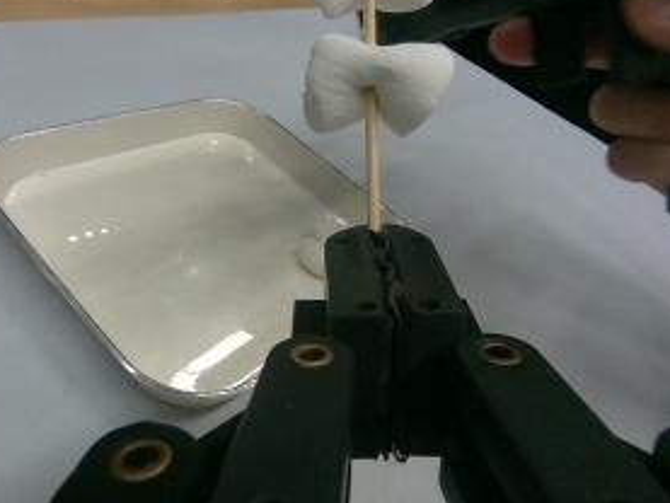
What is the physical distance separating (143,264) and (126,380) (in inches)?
2.10

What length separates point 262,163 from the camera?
0.289 metres

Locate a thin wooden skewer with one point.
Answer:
[371, 155]

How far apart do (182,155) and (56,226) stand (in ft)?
0.261

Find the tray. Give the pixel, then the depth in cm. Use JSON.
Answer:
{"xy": [126, 206], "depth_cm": 23.3}

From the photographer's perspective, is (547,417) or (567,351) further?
(567,351)

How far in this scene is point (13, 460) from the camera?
0.148 metres

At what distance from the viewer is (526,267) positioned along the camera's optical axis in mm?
302

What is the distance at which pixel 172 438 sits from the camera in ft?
0.197

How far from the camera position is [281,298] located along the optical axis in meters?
0.223

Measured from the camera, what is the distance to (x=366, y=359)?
0.265ft

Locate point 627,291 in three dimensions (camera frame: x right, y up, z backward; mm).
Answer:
(175, -24, -317)

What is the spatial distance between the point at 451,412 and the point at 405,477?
4.78 inches

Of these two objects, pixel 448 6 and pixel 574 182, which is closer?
pixel 448 6

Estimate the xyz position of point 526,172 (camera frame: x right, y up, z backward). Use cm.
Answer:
(14.1, 5.8, -39.1)

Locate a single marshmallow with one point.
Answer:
(313, 252)

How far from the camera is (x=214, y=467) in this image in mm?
60

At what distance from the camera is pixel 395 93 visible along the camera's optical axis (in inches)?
5.75

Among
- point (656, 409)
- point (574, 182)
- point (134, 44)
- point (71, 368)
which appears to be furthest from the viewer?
point (574, 182)

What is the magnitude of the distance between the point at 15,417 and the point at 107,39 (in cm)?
26.8
